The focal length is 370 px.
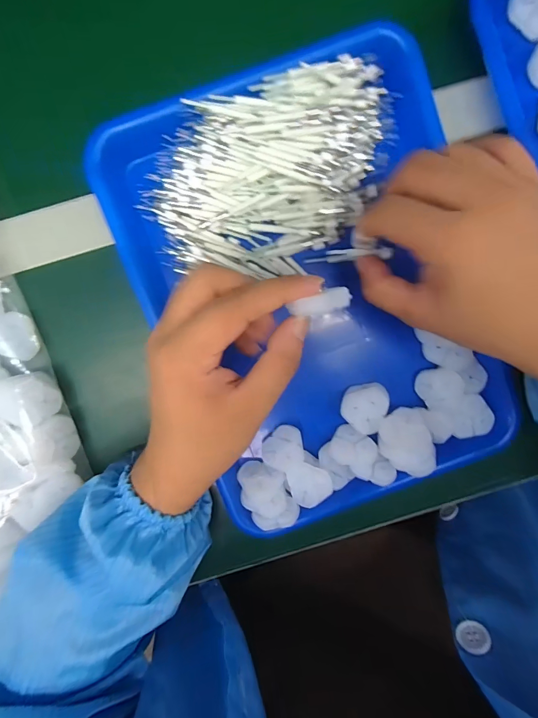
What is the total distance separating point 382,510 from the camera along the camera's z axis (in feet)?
1.161

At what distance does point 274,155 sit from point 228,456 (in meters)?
0.208

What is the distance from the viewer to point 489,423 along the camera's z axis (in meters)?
0.303

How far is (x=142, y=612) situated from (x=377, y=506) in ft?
0.721

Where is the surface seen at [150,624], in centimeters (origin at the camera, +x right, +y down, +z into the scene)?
(-8.2, 18.4, 25.5)

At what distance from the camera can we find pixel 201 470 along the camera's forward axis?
220mm

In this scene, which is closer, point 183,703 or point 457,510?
point 183,703

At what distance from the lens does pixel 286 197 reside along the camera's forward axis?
0.273 metres

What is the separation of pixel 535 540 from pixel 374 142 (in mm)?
325

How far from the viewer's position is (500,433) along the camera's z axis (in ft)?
0.990

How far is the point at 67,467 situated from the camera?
291mm

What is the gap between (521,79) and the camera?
0.288 meters

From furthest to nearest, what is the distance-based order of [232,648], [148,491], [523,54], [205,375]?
[523,54], [232,648], [148,491], [205,375]

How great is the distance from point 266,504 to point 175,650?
12.4cm

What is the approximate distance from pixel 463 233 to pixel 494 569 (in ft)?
0.773

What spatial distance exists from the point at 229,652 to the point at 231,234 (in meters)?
0.295

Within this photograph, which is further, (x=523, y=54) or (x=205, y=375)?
(x=523, y=54)

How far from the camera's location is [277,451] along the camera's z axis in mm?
296

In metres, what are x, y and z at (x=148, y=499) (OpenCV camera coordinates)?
(-0.074, 0.086, 0.227)

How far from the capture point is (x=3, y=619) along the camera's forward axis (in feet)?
0.835

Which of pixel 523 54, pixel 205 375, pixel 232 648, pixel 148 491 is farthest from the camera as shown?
pixel 523 54

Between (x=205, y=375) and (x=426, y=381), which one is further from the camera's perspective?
(x=426, y=381)

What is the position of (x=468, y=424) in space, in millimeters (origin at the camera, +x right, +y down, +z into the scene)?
(164, 54, 303)
